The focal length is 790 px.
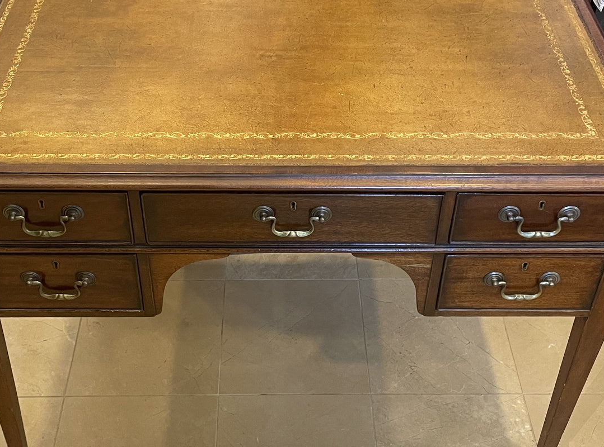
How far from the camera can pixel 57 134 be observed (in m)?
1.18

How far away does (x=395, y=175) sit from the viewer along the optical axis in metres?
1.14

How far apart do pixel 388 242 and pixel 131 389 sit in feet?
2.62

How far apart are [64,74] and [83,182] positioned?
0.89ft

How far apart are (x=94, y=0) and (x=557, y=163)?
890 millimetres

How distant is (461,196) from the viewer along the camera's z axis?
3.83ft

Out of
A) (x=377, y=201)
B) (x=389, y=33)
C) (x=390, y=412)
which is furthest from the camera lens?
(x=390, y=412)

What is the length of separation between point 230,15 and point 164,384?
83cm

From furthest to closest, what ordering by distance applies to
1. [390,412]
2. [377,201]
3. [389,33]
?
[390,412] → [389,33] → [377,201]

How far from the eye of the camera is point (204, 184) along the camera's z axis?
3.68 feet

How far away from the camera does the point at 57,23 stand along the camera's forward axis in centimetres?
140

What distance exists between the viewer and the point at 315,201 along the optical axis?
3.88 feet

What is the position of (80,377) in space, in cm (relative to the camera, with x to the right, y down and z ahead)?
(-50, 35, 177)

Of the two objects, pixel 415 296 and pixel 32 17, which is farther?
pixel 415 296

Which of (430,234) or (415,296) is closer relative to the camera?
(430,234)

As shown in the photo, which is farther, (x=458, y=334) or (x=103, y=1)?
(x=458, y=334)

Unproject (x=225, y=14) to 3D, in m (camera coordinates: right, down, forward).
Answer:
(-0.14, -0.39, 1.44)

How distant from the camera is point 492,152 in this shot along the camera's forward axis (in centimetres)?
117

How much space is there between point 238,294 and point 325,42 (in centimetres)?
79

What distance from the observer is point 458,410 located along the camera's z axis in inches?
68.2

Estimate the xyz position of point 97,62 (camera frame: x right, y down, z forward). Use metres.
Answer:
(-0.35, -0.27, 1.32)

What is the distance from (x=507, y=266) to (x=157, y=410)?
85 centimetres

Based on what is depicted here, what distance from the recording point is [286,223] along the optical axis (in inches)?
47.6
